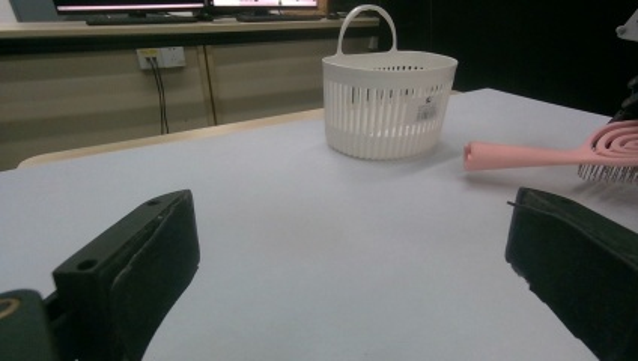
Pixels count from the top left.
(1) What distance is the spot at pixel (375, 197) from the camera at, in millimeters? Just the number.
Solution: 302
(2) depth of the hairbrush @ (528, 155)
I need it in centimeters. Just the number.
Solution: 30
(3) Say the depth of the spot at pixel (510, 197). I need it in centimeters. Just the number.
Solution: 30
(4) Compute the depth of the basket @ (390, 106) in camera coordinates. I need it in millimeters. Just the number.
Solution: 333
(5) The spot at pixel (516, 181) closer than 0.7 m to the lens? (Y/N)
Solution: Y
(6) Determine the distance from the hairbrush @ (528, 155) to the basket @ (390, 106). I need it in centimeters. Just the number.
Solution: 14
